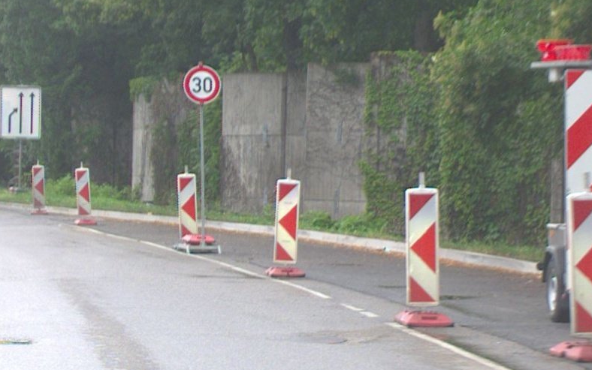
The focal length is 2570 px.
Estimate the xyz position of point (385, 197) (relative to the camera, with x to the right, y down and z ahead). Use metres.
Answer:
(1.96, 0.26, 56.22)

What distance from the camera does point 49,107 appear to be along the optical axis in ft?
261

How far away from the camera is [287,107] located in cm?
6190

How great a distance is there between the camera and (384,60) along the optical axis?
60730 millimetres

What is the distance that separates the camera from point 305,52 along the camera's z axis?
57.9m

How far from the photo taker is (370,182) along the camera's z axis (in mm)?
56413

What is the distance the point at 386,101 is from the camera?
56360mm

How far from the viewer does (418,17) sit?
5875 cm

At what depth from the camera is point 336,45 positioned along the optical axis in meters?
61.1

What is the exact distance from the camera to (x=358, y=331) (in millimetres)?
23060
